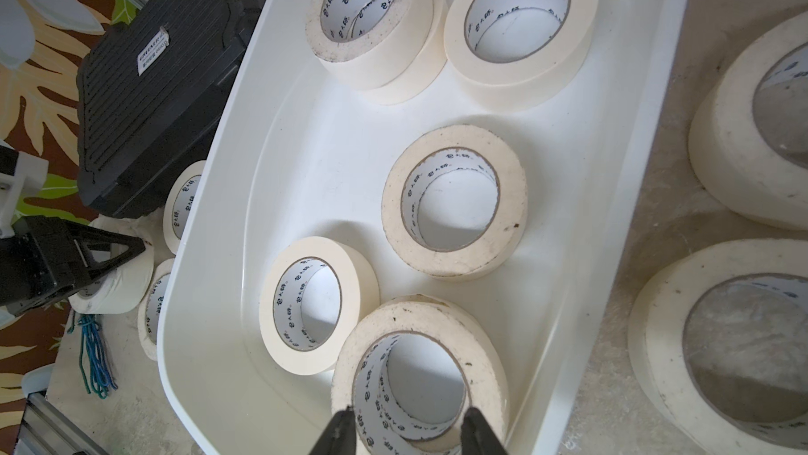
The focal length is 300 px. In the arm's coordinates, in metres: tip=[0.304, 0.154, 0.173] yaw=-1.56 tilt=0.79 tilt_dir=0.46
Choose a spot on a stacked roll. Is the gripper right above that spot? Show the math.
Stacked roll: at (485, 359)
Going straight down, the gripper lands at: (466, 383)
Gap right in the picture ≈ 0.011 m
Gap up in the picture ≈ 0.013 m
Picture right, in the arm's axes = (cos(yaw), sin(yaw)) = (cos(-1.56), sin(-1.56)) = (0.011, -1.000)
Picture up, in the arm's axes = (-sin(yaw), cos(yaw)) = (1.000, 0.011)
Move = gap right × picture right + gap up × picture up = 0.011 × (0.011, -1.000) + 0.013 × (1.000, 0.011) = (0.013, -0.011) m
New position = tip + move = (0.304, 0.154) + (0.013, -0.011) = (0.317, 0.143) m
Length of the move = √(0.013² + (-0.011)²) = 0.017 m
Lined up (within 0.02 m)? 0.017 < 0.02, so yes
